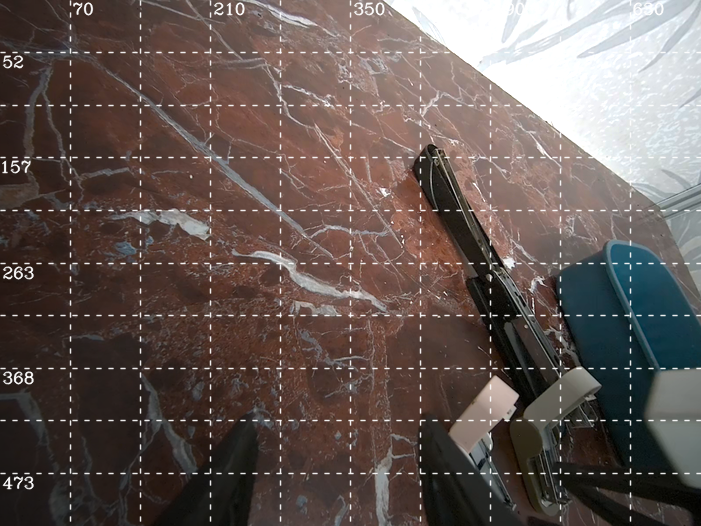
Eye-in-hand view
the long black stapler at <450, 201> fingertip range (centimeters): 26.2
